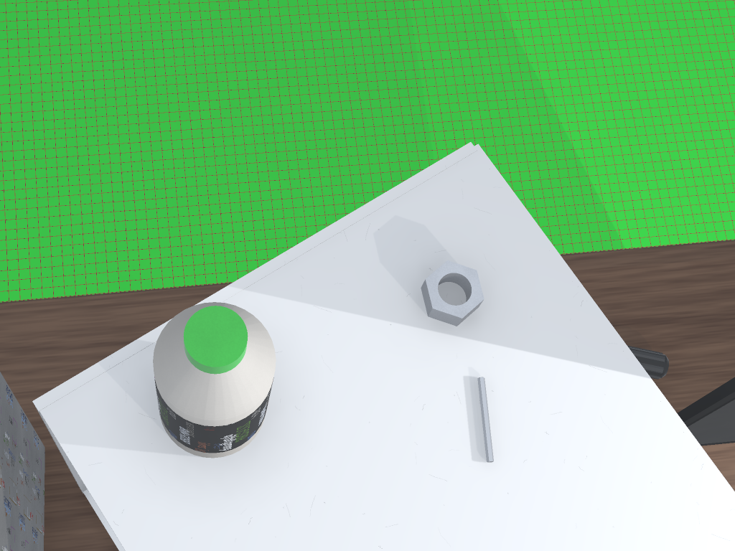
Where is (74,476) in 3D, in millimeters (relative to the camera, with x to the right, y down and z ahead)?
(-212, 145, 919)

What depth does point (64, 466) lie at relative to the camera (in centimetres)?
99.8

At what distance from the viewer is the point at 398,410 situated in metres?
0.746

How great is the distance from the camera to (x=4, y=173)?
1962 millimetres

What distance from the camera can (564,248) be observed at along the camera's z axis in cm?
203.8

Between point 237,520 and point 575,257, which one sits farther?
point 575,257

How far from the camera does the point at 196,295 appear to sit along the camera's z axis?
1056 mm

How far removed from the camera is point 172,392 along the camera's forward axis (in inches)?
24.66

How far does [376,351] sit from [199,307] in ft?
0.486

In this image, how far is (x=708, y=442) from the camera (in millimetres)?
938

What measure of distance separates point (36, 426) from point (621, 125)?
1.361 meters

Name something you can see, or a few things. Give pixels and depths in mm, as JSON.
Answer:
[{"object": "bottle", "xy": [213, 378], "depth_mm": 612}]

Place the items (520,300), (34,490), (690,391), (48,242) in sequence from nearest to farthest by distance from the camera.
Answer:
1. (520,300)
2. (34,490)
3. (690,391)
4. (48,242)

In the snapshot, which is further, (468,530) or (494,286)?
(494,286)

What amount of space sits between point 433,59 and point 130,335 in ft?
3.919

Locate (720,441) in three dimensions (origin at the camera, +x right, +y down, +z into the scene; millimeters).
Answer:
(260, 123, 941)

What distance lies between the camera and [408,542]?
722mm

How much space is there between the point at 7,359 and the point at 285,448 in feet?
1.239
